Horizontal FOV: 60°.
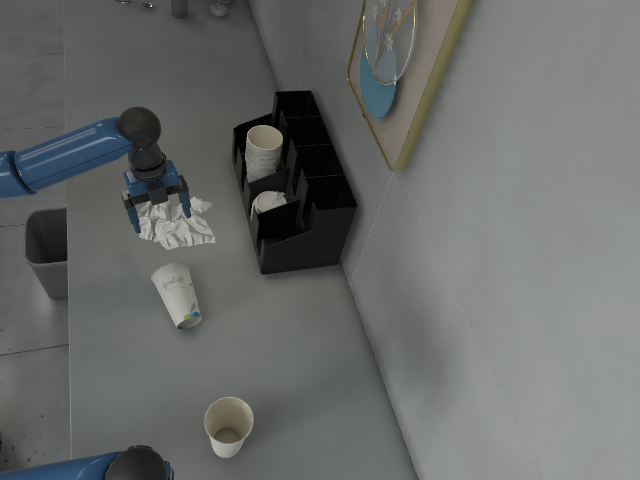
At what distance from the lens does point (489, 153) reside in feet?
2.590

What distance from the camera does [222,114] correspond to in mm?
1724

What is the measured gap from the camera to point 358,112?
4.034 ft

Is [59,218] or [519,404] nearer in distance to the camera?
[519,404]

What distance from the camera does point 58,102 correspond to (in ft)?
9.319

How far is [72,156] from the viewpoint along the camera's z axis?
37.58 inches

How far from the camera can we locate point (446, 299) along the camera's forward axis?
953 mm

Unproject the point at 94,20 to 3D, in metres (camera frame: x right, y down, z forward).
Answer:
(-0.772, -0.752, 1.906)

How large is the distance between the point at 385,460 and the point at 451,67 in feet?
2.581

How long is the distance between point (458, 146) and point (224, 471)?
75.6 centimetres

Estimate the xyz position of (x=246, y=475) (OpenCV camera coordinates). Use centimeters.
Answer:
(-14.4, 46.3, 109.3)

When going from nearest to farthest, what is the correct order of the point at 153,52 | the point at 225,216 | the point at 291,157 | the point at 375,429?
1. the point at 375,429
2. the point at 291,157
3. the point at 225,216
4. the point at 153,52

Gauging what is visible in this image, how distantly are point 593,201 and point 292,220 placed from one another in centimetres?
88.0

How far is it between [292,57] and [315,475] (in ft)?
3.809

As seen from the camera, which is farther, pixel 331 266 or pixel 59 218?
pixel 59 218

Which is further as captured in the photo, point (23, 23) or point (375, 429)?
point (23, 23)

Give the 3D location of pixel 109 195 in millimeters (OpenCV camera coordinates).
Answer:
(-551, -117, 1458)

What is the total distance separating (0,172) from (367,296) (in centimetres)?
78.5

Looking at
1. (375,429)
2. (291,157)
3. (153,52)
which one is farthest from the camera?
(153,52)

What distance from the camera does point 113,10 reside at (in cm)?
196.0

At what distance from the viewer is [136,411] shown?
1.132 m

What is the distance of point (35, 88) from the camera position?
2.874 meters

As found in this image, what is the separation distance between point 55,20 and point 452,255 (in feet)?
10.498
